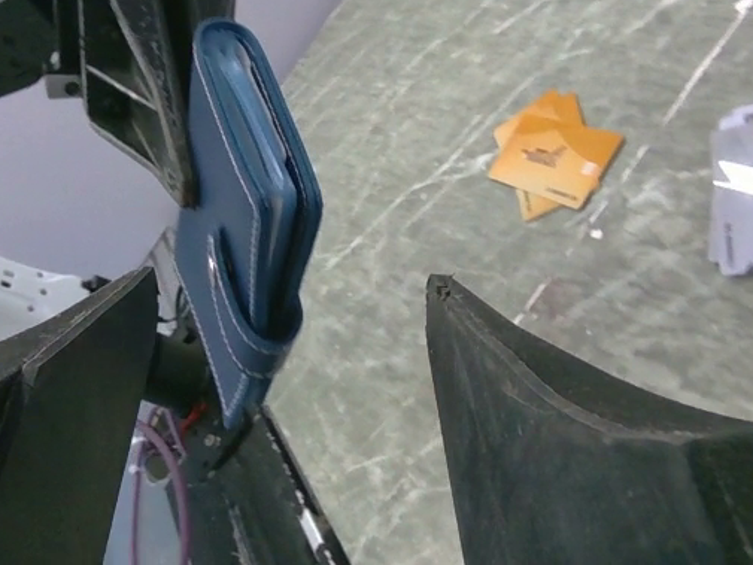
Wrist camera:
Seen by the camera, which item is not farther right, the wallet or the thin orange-gold card seen at (558,154)?
[a] the thin orange-gold card
[b] the wallet
=> [b] the wallet
With image x growing to the right, if the target is the thin orange-gold card seen at (558,154) and the gripper is at the wallet, is the error (target x minus gripper x) positive or negative?
[a] positive
[b] negative
=> [a] positive
